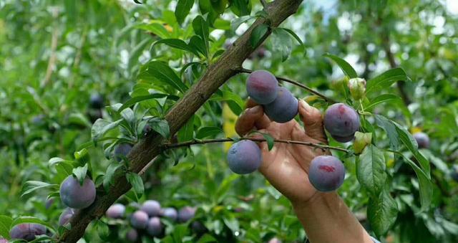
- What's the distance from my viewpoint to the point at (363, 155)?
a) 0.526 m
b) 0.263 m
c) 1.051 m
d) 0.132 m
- c
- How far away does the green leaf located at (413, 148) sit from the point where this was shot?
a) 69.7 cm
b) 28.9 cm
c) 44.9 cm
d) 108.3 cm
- d
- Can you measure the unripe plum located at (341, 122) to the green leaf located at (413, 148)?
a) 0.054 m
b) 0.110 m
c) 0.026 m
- b
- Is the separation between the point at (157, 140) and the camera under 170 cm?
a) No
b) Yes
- b
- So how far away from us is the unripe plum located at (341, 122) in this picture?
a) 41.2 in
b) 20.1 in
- a
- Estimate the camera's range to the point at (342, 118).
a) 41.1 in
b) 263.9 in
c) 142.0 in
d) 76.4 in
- a
